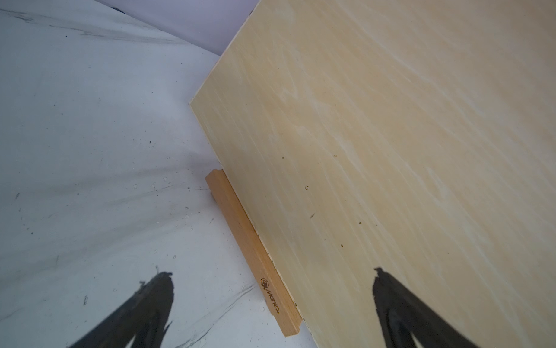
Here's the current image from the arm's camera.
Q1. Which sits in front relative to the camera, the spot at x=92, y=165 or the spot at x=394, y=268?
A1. The spot at x=394, y=268.

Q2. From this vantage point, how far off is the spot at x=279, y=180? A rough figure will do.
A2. 9 inches.

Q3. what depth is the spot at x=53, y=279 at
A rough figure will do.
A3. 8 inches.

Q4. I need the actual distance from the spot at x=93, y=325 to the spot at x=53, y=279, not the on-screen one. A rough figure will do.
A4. 2 inches.

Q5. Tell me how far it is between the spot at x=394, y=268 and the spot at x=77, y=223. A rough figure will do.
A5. 12 inches.

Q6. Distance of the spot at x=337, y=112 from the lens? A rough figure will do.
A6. 7 inches.

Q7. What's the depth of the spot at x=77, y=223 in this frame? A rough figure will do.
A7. 8 inches.

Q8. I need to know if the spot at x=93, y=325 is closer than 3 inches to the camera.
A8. No.

